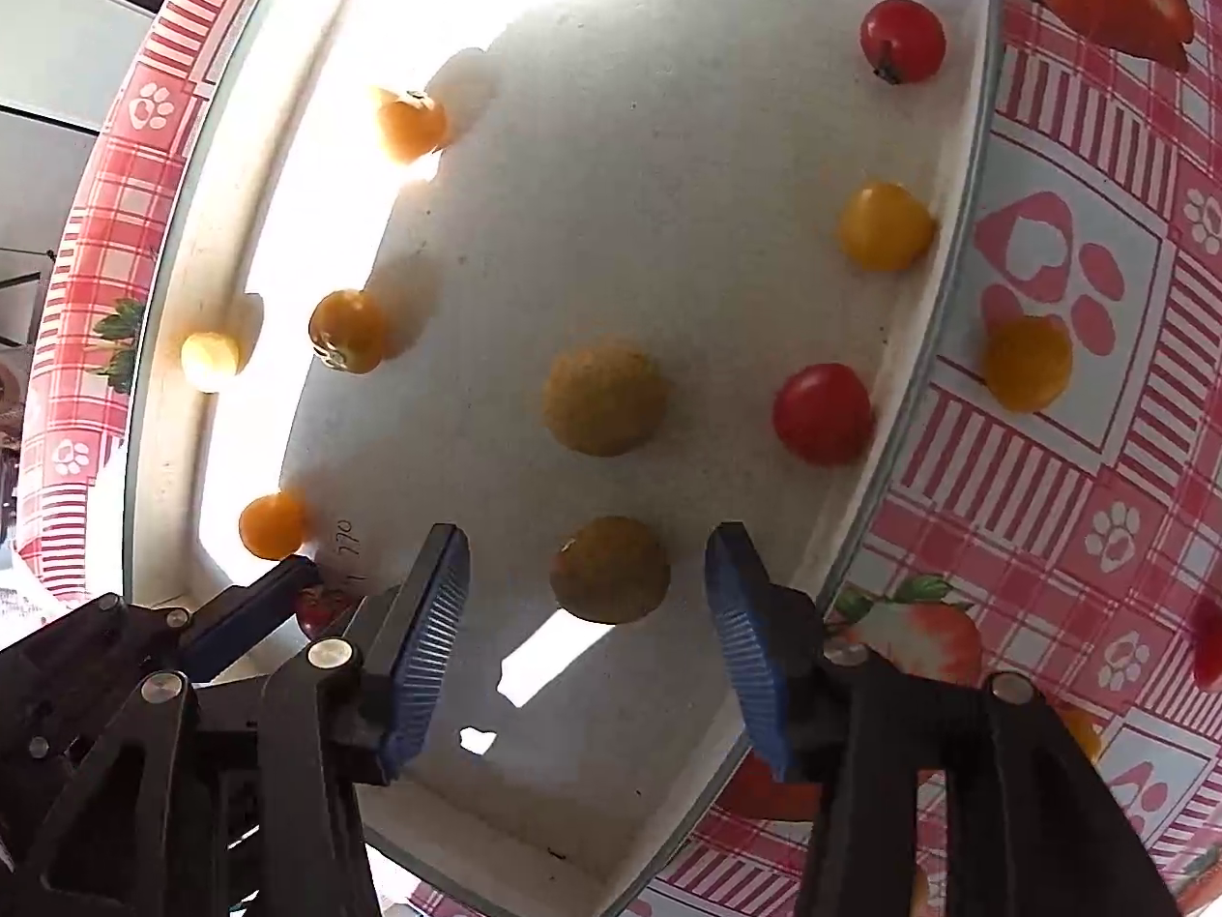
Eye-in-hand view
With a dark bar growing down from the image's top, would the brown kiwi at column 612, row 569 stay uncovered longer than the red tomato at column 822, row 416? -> yes
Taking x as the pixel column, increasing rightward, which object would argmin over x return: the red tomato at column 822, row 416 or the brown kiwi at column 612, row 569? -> the brown kiwi
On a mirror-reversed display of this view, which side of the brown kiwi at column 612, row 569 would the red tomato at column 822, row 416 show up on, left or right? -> left
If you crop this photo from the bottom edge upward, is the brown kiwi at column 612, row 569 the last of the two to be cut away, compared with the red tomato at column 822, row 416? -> no
